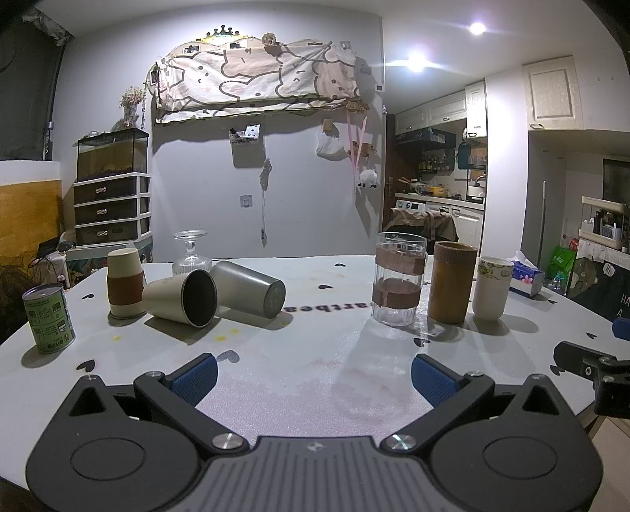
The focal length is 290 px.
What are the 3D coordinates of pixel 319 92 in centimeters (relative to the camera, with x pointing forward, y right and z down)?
(112.3, 2.4, -88.9)

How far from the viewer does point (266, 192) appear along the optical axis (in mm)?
1276

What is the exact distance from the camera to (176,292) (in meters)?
0.36

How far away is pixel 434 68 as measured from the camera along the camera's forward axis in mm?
1623

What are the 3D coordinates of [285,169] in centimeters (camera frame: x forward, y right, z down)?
(125.4, -13.1, -53.4)

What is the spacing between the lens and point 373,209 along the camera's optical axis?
139.0 cm

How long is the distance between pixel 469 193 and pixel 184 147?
2128 mm

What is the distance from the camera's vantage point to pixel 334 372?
0.31 m

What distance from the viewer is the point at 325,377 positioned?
0.993 ft

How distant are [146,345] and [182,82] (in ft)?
4.08

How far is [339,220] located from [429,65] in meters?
1.53

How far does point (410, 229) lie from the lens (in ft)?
4.66

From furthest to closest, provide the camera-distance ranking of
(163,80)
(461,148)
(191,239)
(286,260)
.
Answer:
(461,148) → (163,80) → (286,260) → (191,239)

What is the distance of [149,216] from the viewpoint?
1.16m

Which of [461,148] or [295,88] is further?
[461,148]

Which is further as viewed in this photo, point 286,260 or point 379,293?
point 286,260

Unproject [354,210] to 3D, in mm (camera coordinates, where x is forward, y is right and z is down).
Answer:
(1375, 190, -370)

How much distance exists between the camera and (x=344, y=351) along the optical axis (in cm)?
35.3

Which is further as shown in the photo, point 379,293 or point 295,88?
point 295,88

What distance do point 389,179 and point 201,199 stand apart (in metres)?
2.76

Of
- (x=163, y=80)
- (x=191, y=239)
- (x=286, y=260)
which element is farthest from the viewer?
(x=163, y=80)

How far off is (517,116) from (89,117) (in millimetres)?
2517

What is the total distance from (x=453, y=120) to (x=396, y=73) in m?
0.70
